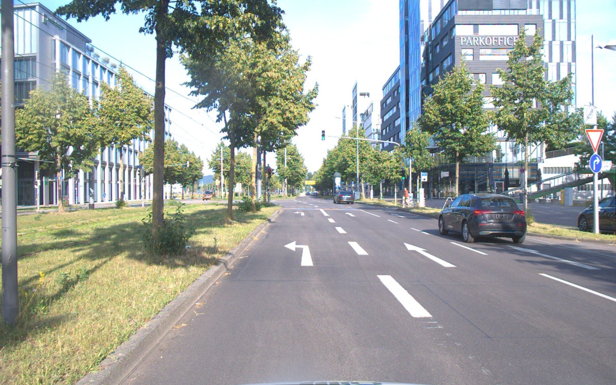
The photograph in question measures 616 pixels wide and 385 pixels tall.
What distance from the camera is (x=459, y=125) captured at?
97.4 ft

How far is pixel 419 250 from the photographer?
1318cm

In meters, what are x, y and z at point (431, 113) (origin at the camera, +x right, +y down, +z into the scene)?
(6.77, -4.13, 29.60)

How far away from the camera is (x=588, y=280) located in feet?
30.2

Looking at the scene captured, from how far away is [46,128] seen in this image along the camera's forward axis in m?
29.5

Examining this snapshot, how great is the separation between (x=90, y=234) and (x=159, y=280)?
10242 millimetres

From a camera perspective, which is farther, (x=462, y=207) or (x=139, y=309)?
(x=462, y=207)

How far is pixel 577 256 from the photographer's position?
1268 cm

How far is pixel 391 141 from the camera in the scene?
44.1 metres

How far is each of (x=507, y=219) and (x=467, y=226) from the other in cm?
143

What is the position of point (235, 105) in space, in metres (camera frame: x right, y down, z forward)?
(-2.74, -2.83, 18.23)

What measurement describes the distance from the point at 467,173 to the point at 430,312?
70.9 meters

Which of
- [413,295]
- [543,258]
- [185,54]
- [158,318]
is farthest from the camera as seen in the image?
[543,258]

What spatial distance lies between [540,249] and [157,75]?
1074cm

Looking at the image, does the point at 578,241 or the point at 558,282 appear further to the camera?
the point at 578,241

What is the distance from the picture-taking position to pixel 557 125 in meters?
20.9

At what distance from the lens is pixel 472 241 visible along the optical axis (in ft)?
50.5

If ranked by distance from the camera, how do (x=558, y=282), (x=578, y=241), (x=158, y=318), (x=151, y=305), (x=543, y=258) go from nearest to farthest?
1. (x=158, y=318)
2. (x=151, y=305)
3. (x=558, y=282)
4. (x=543, y=258)
5. (x=578, y=241)

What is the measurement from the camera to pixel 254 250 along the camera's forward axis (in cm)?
1292

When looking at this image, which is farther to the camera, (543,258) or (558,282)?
(543,258)

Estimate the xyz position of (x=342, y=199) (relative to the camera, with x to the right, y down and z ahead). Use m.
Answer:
(3.22, 1.07, 56.14)

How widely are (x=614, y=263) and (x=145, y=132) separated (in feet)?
116

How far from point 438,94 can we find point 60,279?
999 inches
